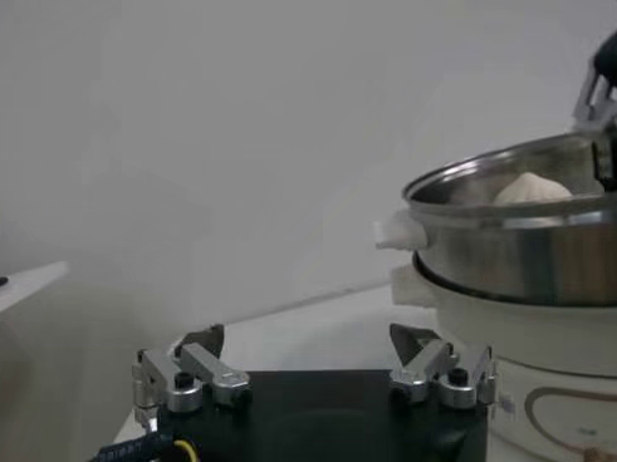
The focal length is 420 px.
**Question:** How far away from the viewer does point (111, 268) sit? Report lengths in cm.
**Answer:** The depth is 76.4 cm.

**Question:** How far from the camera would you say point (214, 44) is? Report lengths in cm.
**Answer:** Its depth is about 69.1 cm.

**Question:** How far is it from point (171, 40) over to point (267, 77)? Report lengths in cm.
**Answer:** Straight line: 17.2 cm.

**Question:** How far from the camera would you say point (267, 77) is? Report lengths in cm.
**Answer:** Roughly 70.5 cm from the viewpoint.

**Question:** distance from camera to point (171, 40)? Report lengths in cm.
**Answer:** I'd say 68.7 cm.

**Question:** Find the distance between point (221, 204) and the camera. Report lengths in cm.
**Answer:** Around 74.7 cm.

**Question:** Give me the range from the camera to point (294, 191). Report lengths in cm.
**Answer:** Depth: 74.7 cm.

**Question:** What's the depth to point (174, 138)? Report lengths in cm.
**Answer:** About 72.0 cm.

